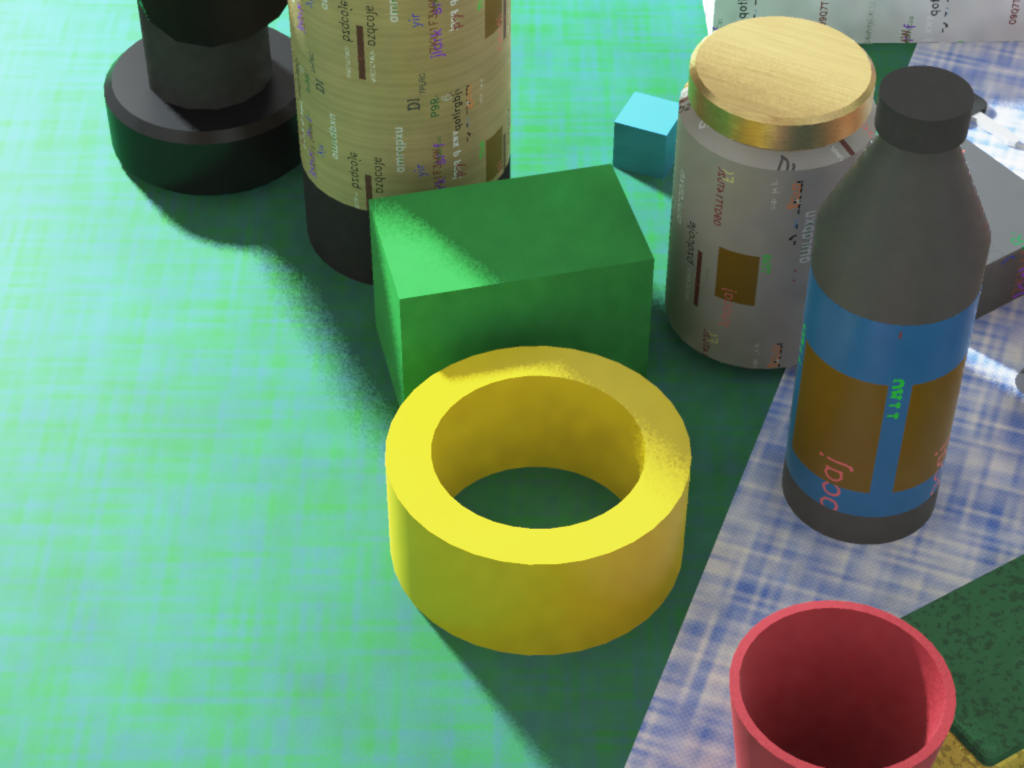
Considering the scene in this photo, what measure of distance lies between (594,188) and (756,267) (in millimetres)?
72

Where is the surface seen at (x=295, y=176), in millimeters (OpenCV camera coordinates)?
(-96, -92, 919)

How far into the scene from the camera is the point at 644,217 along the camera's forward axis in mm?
898

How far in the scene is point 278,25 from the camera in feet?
3.296

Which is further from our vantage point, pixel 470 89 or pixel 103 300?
pixel 103 300

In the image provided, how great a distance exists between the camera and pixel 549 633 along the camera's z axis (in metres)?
0.715

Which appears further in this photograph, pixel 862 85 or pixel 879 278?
pixel 862 85

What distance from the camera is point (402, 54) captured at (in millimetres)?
782

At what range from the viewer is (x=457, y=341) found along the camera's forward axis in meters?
0.780

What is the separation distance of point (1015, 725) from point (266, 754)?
24.6cm

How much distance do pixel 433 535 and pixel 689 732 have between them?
0.109 meters

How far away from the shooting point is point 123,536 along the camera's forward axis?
0.763 meters

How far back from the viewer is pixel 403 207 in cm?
79.8

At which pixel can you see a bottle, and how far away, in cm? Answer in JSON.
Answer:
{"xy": [888, 318], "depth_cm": 68.4}

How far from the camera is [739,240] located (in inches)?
30.63

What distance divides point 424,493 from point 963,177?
0.688 ft

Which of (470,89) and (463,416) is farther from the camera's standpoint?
(470,89)

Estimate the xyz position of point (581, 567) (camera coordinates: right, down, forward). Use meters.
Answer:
(0.023, 0.062, 0.693)
